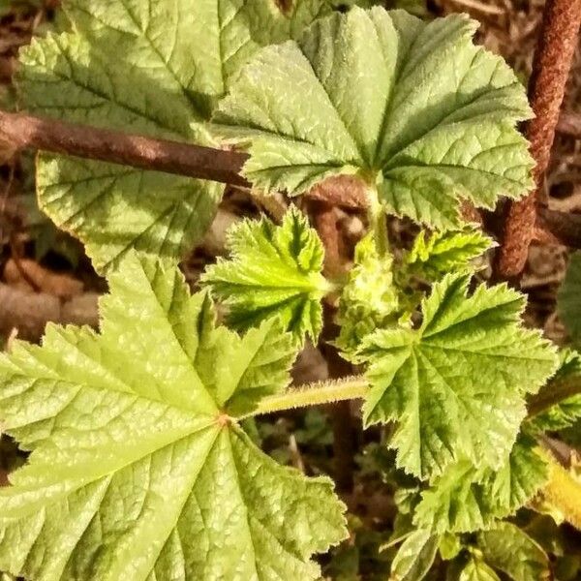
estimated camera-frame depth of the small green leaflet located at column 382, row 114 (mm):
325
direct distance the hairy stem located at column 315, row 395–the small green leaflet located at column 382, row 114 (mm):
58
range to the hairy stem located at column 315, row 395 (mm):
317
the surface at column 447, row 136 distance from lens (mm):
314
